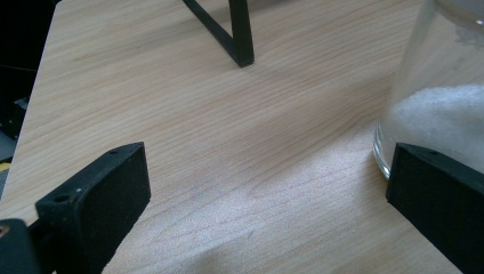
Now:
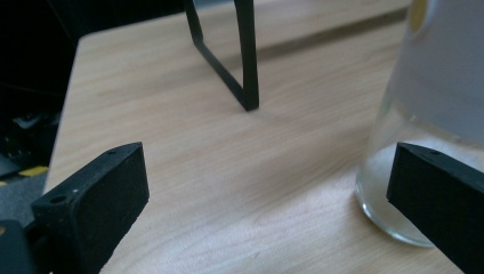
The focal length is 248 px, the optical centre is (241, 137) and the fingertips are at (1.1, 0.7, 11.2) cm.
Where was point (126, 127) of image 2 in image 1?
[103, 93]
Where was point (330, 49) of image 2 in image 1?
out of view
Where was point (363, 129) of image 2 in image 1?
[381, 78]
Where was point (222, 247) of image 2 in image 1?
[208, 225]
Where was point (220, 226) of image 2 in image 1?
[207, 201]
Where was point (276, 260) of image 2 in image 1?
[275, 240]
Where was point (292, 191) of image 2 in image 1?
[295, 155]
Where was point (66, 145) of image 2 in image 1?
[36, 117]
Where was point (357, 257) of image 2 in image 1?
[377, 233]
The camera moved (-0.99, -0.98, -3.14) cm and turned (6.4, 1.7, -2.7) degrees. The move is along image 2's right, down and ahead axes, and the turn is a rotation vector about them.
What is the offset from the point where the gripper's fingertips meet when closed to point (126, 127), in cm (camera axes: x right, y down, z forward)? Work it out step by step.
In image 1: (103, 93)
Lens distortion: small
Without the rotation = (103, 93) rotated by (-6.4, -1.7, 2.7) degrees = (97, 114)
Disparity in x = 97 - 126 = -29 px
Pixels from centre = 97 - 241 = -144 px
Depth = (focal length * move right - pixels from centre * move ahead) / disparity = (248 * (-0.99) - (-144) * (-3.14)) / (-29) = (-245.52 - 452.16) / (-29) = -697.68 / (-29) = 24.1 cm
Right of the camera = (x - centre x) * depth / focal length = (126 - 241) * 24.1 / 248 = -11.2 cm
Down from the camera = (y - centre y) * depth / focal length = (127 - 137) * 24.1 / 248 = -1.0 cm
Offset = (right, down, depth) - fingertips = (-11.2, -1.0, 24.1) - (1.1, 0.7, 11.2) = (-12.3, -1.7, 12.9) cm
Between the fingers? no
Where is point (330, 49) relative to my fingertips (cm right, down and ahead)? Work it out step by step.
In image 1: out of view, so can't triangulate
Depth by eye ≈ 31.3 cm
Right of the camera = (x - centre x) * depth / focal length = (330 - 241) * 31.3 / 248 = 11.2 cm
Down from the camera = (y - centre y) * depth / focal length = (49 - 137) * 31.3 / 248 = -11.1 cm
Offset = (right, down, depth) - fingertips = (11.2, -11.1, 31.3) - (1.1, 0.7, 11.2) = (10.1, -11.8, 20.1) cm
Between the fingers? no
